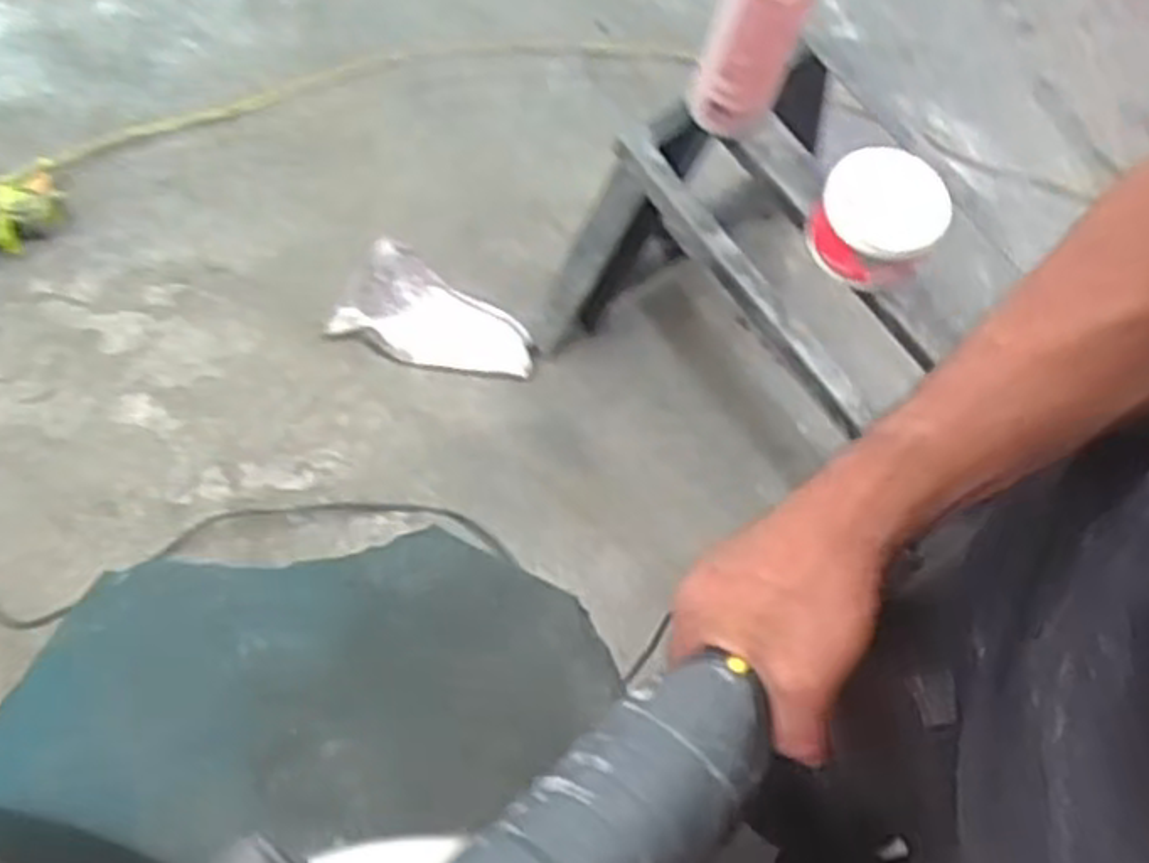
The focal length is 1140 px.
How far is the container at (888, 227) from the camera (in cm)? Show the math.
Opposite edges: (921, 158), (830, 275)
Actual size: about 14.1 cm
Size in pixels = sqrt((921 - 830)^2 + (275 - 158)^2) = 148 px
Distance from the camera = focal length * actual size / size in pixels = 1140 * 14.1 / 148 = 108.6 cm
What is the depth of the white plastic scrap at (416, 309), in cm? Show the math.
Opposite edges: (338, 302), (532, 374)
Actual size: about 25.9 cm
Size in pixels = sqrt((532 - 338)^2 + (374 - 302)^2) = 207 px
Distance from the camera = focal length * actual size / size in pixels = 1140 * 25.9 / 207 = 142.6 cm
